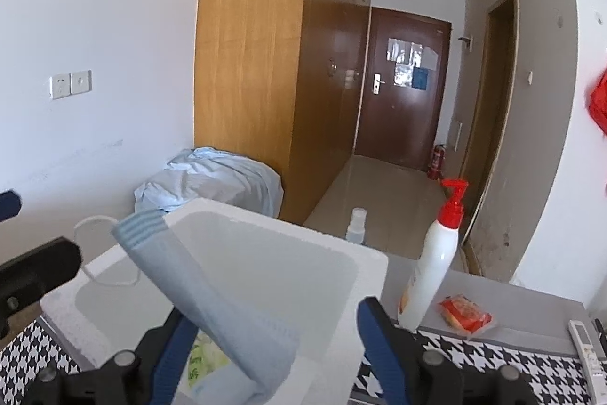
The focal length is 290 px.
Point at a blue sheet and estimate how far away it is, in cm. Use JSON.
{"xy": [211, 178], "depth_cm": 129.4}
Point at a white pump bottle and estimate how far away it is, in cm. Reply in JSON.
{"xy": [433, 268], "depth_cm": 28.8}
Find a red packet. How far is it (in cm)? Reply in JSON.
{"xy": [466, 315], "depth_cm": 32.4}
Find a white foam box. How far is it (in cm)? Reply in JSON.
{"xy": [324, 244], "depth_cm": 21.4}
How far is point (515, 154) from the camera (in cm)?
123.7
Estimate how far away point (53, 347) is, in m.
0.255
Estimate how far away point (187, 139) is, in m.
1.516
